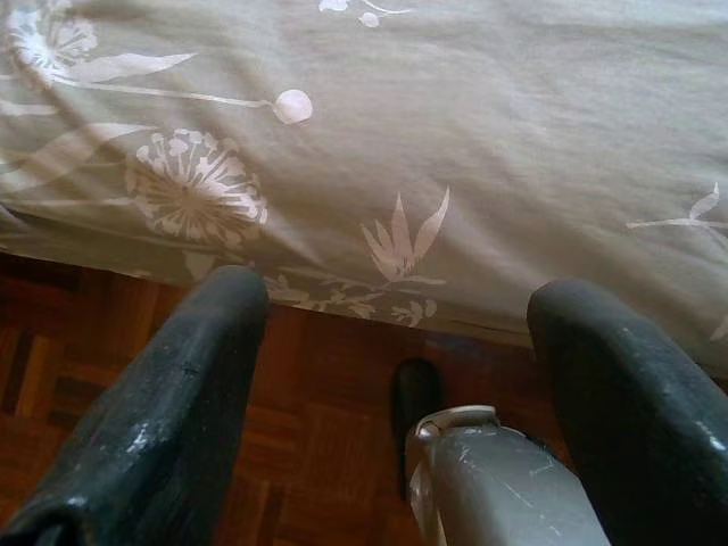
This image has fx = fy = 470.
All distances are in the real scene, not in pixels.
the spot at x=178, y=156–the spot at x=382, y=294 distance: 5.7 inches
further back: the spot at x=477, y=295 or the spot at x=49, y=526: the spot at x=477, y=295
the spot at x=382, y=294 distance from viewpoint: 11.3 inches
camera-to-spot at x=178, y=156 distance: 10.3 inches
spatial distance the spot at x=97, y=116 to the spot at x=477, y=295: 9.7 inches
the spot at x=97, y=116 observed depth: 10.5 inches
